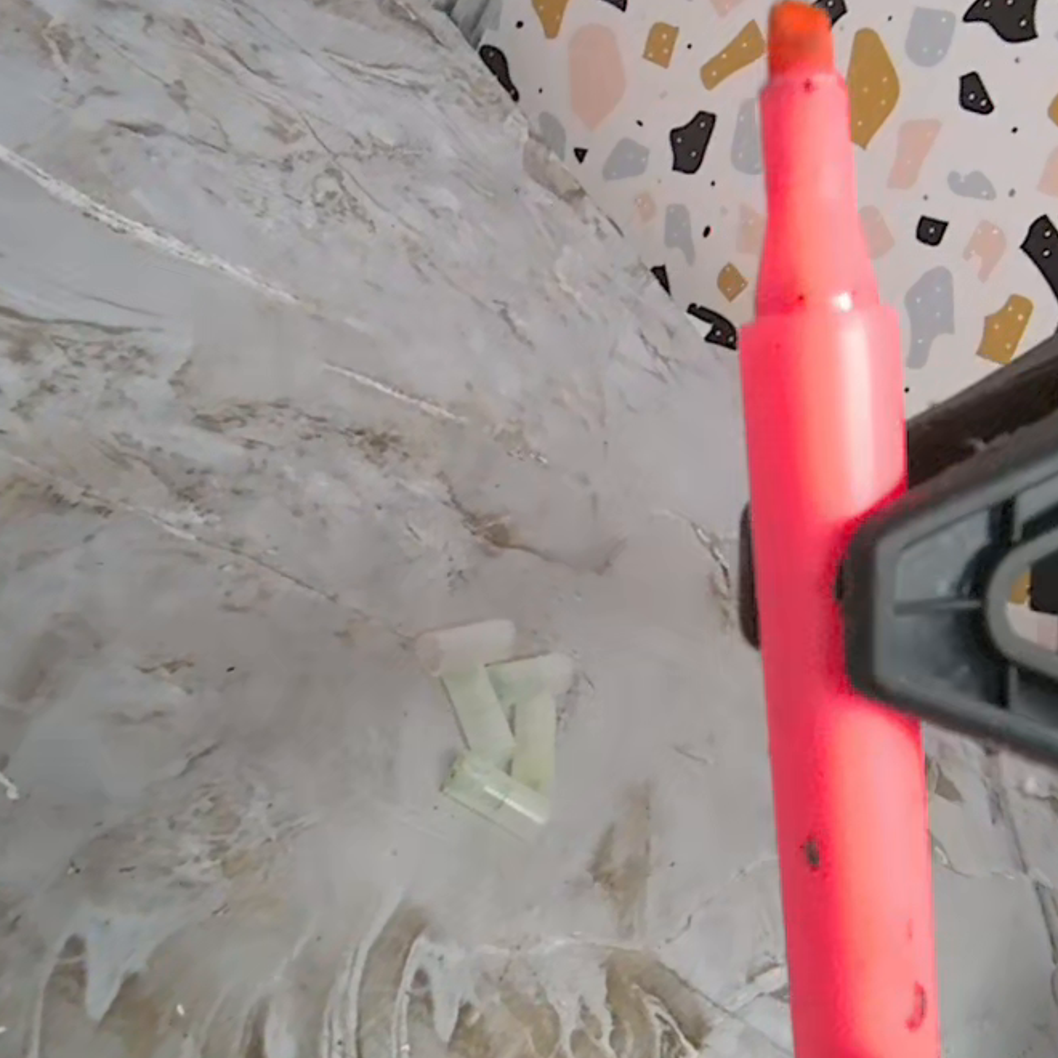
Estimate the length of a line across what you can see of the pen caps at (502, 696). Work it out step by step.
Physical size ≈ 7.5 cm
Endpoints: (489, 620), (525, 820)
Apparent size = √((525 − 489)² + (820 − 620)²) = 203 px
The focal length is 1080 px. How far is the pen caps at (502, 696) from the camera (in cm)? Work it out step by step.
Depth = focal length × physical size / apparent size = 1080 × 7.5 / 203 = 39.9 cm
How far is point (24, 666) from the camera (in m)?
0.307
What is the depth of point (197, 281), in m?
0.443
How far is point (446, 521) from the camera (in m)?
0.450
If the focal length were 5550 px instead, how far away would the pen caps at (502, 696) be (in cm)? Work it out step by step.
Depth = focal length × physical size / apparent size = 5550 × 7.5 / 203 = 205.0 cm
